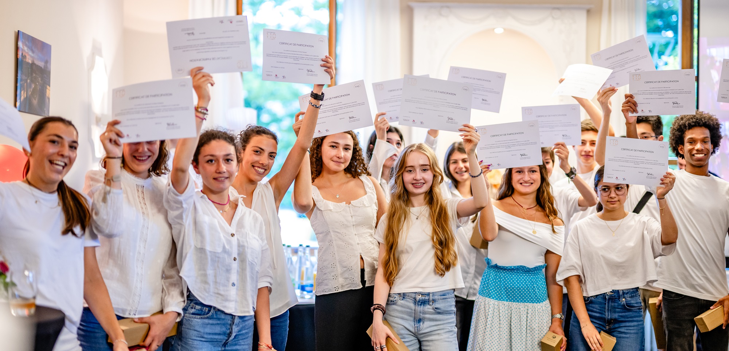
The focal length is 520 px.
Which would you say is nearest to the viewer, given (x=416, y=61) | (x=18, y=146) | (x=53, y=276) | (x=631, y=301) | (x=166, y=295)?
(x=53, y=276)

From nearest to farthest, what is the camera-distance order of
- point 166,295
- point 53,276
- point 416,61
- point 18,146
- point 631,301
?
point 53,276 → point 166,295 → point 631,301 → point 18,146 → point 416,61

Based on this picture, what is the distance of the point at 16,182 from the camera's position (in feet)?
5.06

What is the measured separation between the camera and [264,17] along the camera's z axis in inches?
212

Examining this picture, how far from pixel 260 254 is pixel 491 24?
161 inches

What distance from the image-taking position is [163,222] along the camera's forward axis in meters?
1.84

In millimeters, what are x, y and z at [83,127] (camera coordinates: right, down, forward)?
(-2108, -361, 3914)

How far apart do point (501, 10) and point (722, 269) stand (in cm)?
342

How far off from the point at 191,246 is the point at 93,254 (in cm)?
30

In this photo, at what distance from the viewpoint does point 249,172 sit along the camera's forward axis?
2.28 meters

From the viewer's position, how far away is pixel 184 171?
1.75m

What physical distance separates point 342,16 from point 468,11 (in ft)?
4.14

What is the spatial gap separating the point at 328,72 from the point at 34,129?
46.2 inches

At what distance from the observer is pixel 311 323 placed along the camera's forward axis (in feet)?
11.1

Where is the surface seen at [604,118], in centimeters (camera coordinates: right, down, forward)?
(132, -31, 287)

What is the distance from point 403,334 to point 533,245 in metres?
0.77

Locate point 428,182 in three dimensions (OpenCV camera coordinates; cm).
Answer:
(30, 3, 243)

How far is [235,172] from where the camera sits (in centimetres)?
199

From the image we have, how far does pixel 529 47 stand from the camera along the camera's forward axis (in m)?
5.55

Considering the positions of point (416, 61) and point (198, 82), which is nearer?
point (198, 82)

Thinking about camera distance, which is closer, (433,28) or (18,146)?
(18,146)

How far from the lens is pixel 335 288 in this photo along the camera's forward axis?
2.42 meters

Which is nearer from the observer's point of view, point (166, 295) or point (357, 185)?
point (166, 295)
